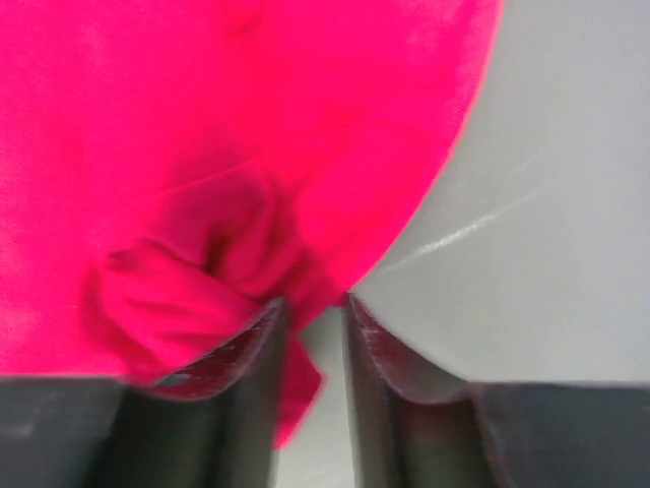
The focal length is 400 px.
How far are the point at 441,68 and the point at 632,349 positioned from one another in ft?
0.481

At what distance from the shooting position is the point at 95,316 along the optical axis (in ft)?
0.455

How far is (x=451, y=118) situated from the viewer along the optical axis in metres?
0.132

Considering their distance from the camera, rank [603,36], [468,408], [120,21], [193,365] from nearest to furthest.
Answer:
1. [468,408]
2. [193,365]
3. [120,21]
4. [603,36]

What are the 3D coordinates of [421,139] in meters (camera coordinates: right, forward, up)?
(0.032, 0.133, 0.036)

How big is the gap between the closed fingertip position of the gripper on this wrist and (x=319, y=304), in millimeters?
3

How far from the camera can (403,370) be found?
0.261 ft

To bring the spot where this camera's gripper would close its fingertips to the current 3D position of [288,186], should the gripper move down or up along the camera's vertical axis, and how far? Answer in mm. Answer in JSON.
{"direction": "up", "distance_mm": 41}

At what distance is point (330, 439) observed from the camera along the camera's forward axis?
0.168m

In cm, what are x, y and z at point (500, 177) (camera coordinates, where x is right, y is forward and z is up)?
(6.6, 14.8, 2.6)

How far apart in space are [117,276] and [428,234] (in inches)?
4.35

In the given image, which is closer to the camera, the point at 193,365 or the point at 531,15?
the point at 193,365

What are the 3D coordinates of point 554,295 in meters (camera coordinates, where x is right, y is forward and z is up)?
(0.094, 0.162, -0.020)

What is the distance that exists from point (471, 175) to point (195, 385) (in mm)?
121

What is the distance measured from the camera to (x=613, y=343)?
0.556 feet

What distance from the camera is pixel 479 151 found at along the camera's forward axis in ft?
0.477

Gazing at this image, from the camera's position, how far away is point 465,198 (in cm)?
14.9

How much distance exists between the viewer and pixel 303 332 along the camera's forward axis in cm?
15.6

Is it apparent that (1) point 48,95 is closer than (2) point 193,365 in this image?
No

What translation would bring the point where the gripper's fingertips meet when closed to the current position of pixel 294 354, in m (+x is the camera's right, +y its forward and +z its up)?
(-0.008, 0.000, -0.020)

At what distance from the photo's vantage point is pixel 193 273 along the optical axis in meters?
0.133

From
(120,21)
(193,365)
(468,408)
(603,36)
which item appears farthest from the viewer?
(603,36)

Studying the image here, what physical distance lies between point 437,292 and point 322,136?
0.075 meters

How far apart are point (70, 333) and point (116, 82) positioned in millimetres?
86

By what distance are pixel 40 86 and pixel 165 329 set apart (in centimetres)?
8.6

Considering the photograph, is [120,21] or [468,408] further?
[120,21]

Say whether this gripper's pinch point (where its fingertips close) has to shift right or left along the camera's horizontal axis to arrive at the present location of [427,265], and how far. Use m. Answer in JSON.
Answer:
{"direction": "right", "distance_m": 0.043}
